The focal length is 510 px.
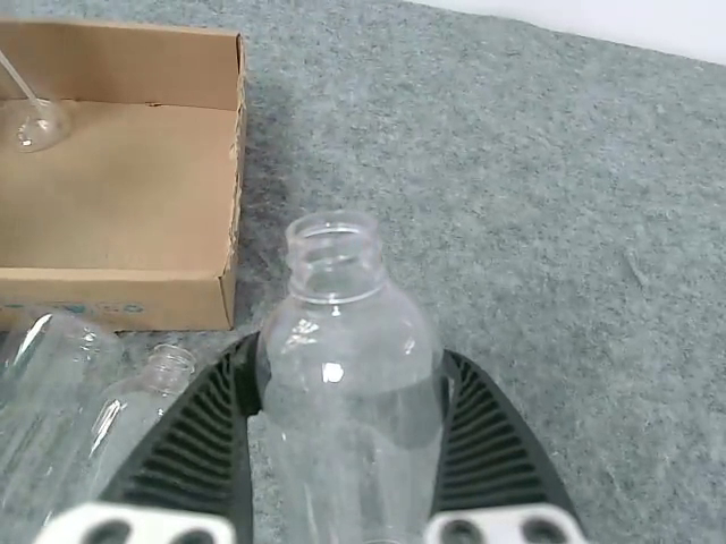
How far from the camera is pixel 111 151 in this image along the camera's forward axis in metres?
0.297

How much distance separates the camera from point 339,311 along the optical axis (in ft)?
0.402

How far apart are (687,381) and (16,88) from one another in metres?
0.409

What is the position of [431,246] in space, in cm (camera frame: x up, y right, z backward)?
(1.5, 3.3, -28.9)

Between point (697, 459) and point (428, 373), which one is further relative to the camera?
point (697, 459)

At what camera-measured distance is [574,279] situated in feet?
0.945

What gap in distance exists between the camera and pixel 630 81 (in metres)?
0.384

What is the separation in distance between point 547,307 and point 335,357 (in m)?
0.188

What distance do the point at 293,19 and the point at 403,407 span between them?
1.143ft

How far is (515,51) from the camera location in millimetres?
391

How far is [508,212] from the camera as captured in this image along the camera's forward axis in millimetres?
308

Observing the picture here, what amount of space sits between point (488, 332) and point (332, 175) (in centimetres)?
13.0

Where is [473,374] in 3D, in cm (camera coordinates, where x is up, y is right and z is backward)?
(-2.4, 2.3, -11.9)

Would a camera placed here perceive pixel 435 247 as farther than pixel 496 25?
No

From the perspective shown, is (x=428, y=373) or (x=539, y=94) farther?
(x=539, y=94)

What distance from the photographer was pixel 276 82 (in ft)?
1.128

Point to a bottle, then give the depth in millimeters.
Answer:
(339,328), 122 millimeters

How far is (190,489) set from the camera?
8.5 cm
